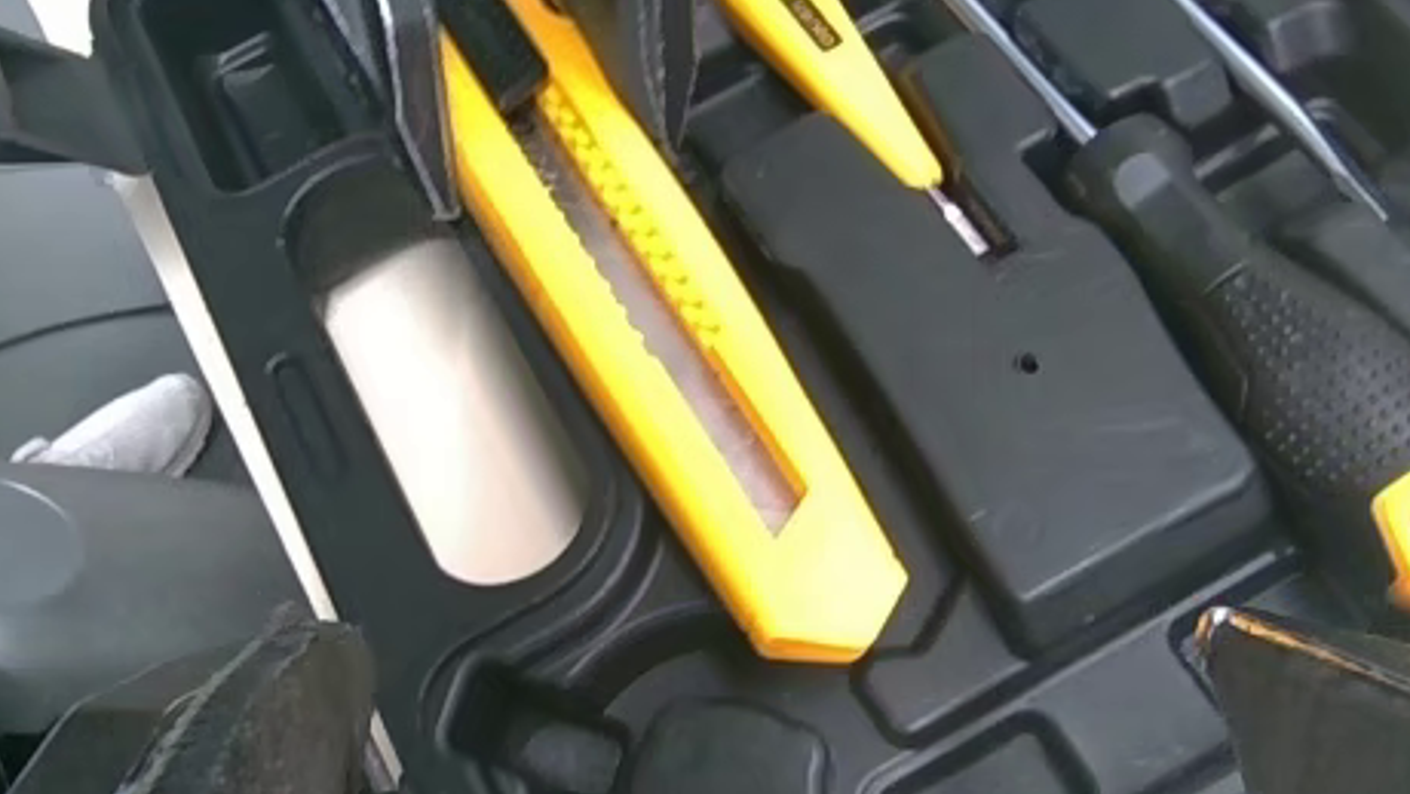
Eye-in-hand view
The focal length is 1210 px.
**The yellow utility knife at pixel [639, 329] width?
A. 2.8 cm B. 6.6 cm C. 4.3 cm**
A

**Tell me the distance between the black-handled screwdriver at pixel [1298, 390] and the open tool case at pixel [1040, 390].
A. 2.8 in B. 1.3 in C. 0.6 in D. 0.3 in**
B

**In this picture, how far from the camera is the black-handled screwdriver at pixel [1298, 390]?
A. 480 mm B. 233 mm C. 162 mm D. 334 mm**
C

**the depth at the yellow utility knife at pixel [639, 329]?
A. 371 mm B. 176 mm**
B

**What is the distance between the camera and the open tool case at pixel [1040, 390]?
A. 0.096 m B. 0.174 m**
B

